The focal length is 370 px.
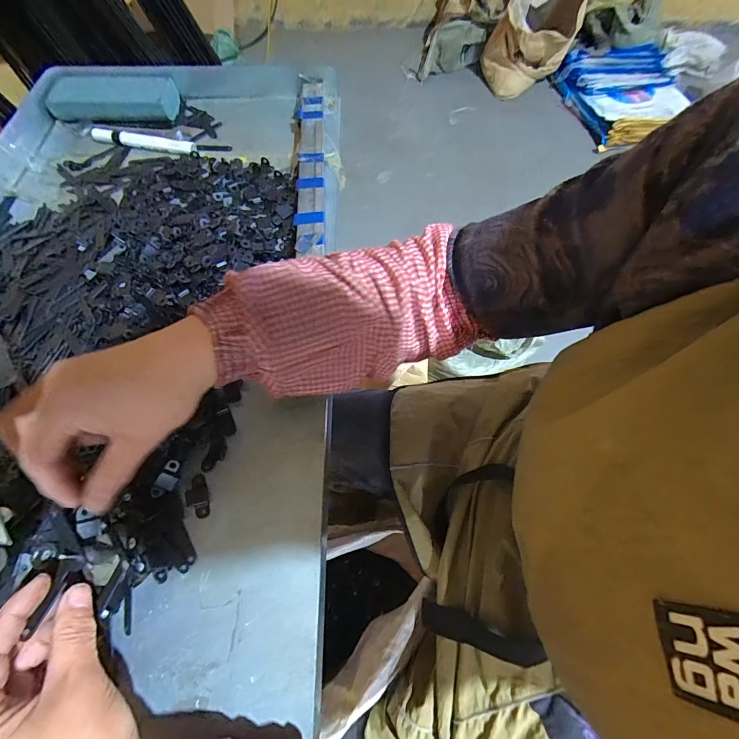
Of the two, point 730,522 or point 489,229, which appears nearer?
point 730,522

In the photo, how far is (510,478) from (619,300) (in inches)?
9.06

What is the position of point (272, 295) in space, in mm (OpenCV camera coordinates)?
(-69, -53, 262)

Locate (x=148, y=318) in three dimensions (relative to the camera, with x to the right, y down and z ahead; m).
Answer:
(-0.207, -0.048, 0.347)

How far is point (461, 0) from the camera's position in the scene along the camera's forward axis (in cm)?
166.8

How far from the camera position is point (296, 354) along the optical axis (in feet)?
0.90

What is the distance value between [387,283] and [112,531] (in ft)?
0.93

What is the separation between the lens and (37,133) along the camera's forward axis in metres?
0.48

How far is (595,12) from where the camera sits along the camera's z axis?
1.83m

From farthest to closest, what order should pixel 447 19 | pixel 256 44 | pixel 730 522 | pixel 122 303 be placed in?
pixel 256 44 > pixel 447 19 > pixel 122 303 > pixel 730 522

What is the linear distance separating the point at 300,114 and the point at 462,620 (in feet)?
2.11

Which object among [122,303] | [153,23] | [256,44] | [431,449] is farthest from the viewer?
[256,44]

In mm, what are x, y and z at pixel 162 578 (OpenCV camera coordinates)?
(-154, 156, 275)

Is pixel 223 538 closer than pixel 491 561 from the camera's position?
Yes

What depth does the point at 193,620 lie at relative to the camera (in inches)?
10.48

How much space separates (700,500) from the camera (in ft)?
0.55

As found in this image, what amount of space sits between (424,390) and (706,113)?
1.325 feet

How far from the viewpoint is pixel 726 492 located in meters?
0.16

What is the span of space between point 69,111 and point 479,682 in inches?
34.26

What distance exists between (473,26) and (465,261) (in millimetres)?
2194

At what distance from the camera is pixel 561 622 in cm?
23.2

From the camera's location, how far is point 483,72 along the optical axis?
1.84 m

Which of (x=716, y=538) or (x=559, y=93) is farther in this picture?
(x=559, y=93)
